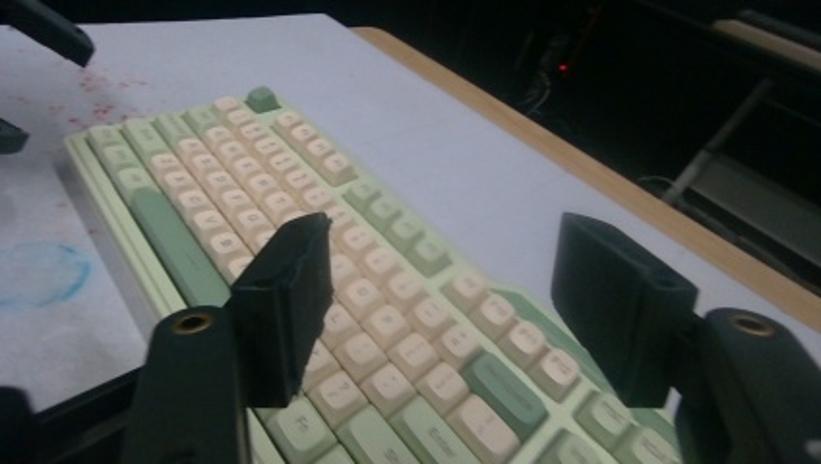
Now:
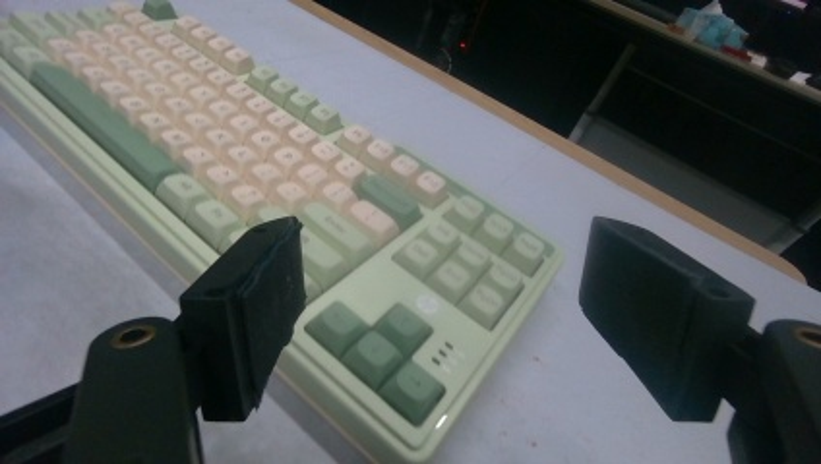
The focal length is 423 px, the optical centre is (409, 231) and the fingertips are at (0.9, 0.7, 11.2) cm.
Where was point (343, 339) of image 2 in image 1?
out of view
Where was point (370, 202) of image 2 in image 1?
[484, 399]
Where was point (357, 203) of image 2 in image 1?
[468, 402]
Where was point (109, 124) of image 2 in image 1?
[190, 267]
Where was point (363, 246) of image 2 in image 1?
out of view
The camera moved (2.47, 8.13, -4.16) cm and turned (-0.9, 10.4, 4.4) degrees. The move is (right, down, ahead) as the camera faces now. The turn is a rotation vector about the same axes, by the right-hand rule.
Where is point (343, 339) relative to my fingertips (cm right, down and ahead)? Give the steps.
Match in image 1: out of view, so can't triangulate
Depth ~ 16.1 cm
Right of the camera = (x - centre x) * depth / focal length = (343 - 409) * 16.1 / 423 = -2.5 cm
Down from the camera = (y - centre y) * depth / focal length = (339 - 231) * 16.1 / 423 = 4.1 cm
From the fingertips = (right, down, depth) - fingertips = (-2.5, 4.1, 16.1) - (0.9, 0.7, 11.2) = (-3.4, 3.4, 4.9) cm
Between the fingers? no
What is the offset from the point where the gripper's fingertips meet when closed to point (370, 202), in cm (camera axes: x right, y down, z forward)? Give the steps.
Match in image 1: (484, 399)
Lens distortion: small
With the camera's turn undone = (484, 399) rotated by (0.9, -10.4, -4.4) degrees = (418, 385)
Disparity in y = 385 - 202 = 183 px
Pixels from centre = 385 - 231 = 154 px
Depth = (focal length * move down - pixels from centre * move ahead) / disparity = (423 * 8.13 - 154 * (-4.16)) / 183 = (3438.99 - (-640.64)) / 183 = 4079.63 / 183 = 22.3 cm
Right of the camera = (x - centre x) * depth / focal length = (370 - 409) * 22.3 / 423 = -2.1 cm
Down from the camera = (y - centre y) * depth / focal length = (202 - 231) * 22.3 / 423 = -1.5 cm
From the fingertips = (right, down, depth) - fingertips = (-2.1, -1.5, 22.3) - (0.9, 0.7, 11.2) = (-3.0, -2.2, 11.1) cm
Between the fingers? no
